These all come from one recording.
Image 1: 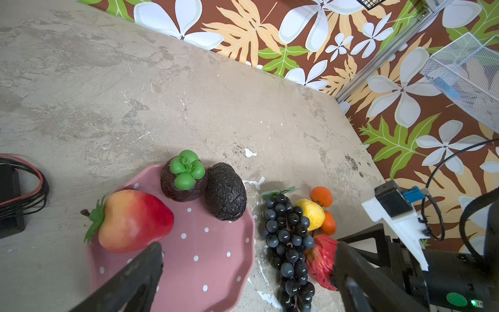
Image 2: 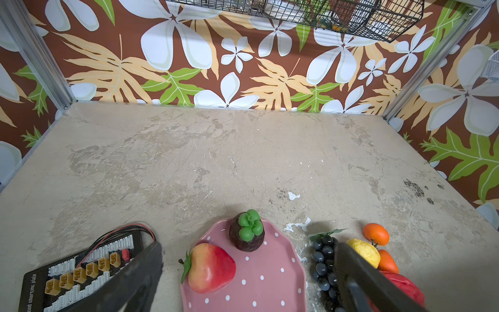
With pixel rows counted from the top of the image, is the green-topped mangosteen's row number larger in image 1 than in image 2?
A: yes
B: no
B
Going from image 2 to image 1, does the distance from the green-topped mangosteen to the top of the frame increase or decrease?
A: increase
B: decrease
B
